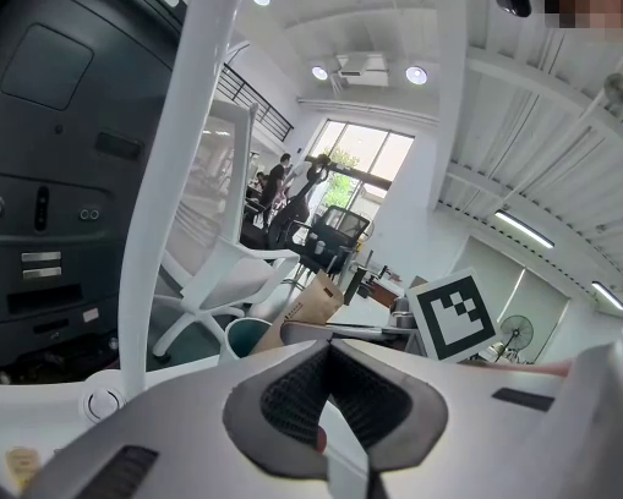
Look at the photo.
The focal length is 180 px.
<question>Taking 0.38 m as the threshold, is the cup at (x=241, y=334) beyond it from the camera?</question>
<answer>no</answer>
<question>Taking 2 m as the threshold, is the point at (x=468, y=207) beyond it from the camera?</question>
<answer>yes</answer>
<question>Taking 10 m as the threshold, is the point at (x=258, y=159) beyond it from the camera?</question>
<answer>no</answer>
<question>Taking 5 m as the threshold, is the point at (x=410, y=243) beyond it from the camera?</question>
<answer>no</answer>
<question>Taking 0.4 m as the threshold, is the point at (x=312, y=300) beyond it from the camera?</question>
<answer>no</answer>
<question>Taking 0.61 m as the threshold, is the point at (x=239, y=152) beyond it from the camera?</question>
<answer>no</answer>
